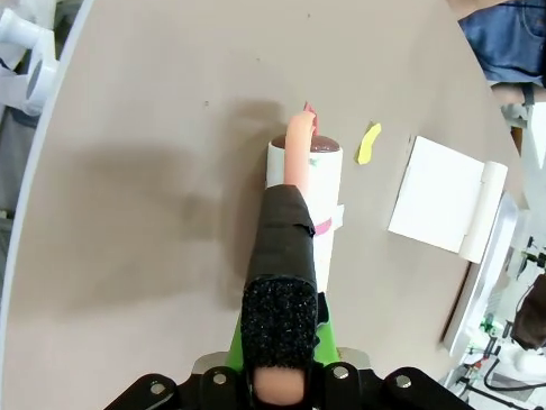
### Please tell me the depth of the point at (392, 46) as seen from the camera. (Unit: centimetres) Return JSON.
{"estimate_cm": 32.6}

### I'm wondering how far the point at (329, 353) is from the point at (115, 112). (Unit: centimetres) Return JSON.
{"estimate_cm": 13.5}

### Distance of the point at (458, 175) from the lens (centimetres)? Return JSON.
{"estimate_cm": 40.0}

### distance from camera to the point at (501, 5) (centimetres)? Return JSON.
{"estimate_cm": 51.7}

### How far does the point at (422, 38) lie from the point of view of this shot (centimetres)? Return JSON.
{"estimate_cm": 36.5}

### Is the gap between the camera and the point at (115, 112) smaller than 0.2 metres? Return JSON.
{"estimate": true}

